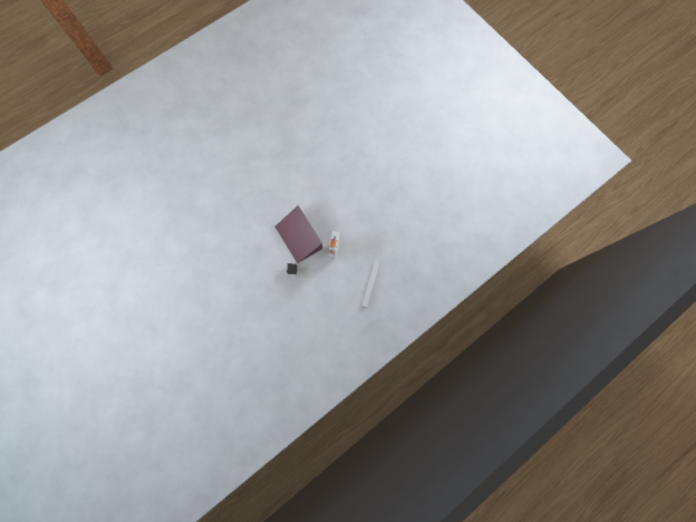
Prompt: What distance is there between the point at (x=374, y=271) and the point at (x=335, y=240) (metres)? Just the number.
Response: 0.148

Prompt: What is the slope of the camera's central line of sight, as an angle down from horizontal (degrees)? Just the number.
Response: 75

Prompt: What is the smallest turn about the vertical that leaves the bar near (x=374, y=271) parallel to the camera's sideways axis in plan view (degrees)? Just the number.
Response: 73

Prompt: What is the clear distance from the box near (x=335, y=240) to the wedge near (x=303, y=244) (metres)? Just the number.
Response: 0.022

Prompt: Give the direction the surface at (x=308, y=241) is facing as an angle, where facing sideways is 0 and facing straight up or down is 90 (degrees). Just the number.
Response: 56

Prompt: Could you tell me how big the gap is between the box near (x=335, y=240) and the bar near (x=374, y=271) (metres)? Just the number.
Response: 0.102

